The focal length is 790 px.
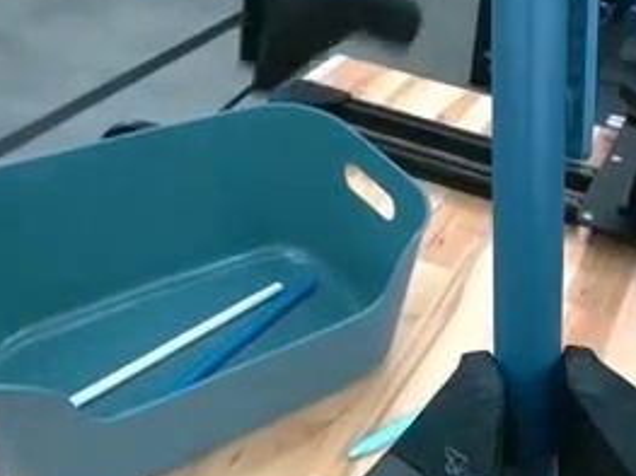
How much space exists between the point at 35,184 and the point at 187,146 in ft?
0.321

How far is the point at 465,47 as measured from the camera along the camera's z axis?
2816 millimetres

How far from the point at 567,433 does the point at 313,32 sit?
29.3cm

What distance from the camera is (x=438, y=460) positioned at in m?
0.071

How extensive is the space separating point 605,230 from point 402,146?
21.1cm

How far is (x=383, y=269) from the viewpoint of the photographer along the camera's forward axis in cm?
53.9

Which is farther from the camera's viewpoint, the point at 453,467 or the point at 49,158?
the point at 49,158

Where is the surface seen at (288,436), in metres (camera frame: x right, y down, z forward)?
(-0.015, 0.121, 0.483)

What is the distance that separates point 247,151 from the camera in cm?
57.9

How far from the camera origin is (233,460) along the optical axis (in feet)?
1.541

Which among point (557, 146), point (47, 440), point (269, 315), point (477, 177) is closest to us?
point (557, 146)

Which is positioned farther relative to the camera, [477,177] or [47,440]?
[477,177]

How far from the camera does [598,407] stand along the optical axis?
8.1 cm

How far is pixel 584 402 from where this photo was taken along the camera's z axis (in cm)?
8.3

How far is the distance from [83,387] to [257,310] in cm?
12.2

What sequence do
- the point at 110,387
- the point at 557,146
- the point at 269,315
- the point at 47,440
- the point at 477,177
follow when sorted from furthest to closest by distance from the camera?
the point at 477,177
the point at 269,315
the point at 110,387
the point at 47,440
the point at 557,146

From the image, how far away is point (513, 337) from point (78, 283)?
19.47 inches

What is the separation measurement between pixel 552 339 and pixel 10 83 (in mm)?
2702

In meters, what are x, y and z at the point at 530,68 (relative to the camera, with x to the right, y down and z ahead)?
(0.025, -0.020, 0.089)

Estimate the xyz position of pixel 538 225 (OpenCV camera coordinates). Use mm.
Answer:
(27, -1, 92)

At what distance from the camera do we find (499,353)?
0.098 meters

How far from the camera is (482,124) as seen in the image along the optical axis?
0.789 m

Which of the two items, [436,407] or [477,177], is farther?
[477,177]
